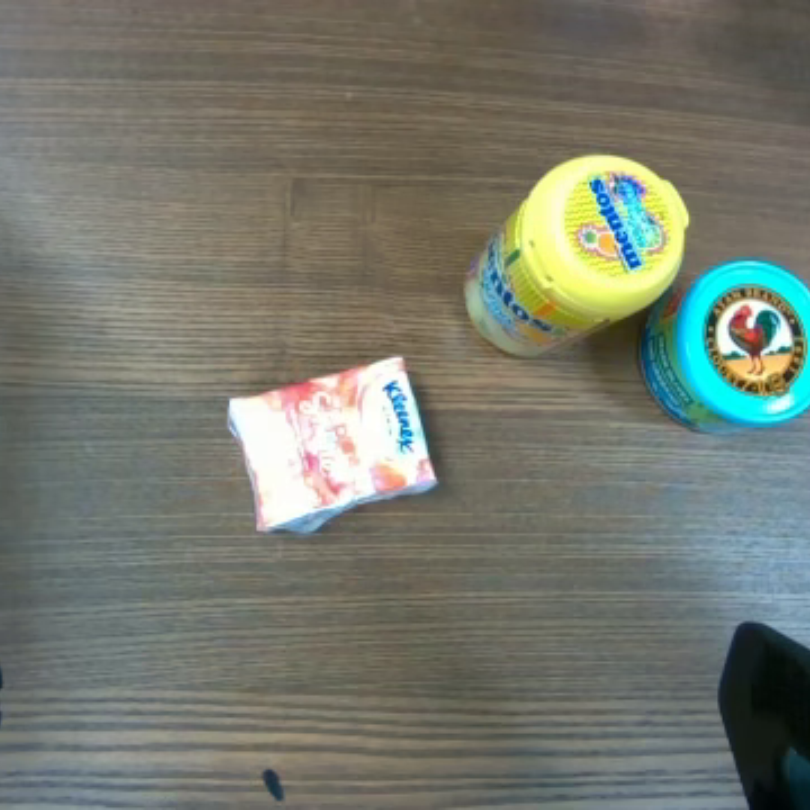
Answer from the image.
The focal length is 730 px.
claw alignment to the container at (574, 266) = 7 cm right, 1 cm up
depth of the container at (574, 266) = 24 cm
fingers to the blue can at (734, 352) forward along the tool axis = 22 cm
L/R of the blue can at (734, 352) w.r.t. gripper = right
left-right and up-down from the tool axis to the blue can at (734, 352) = 16 cm right, 4 cm down
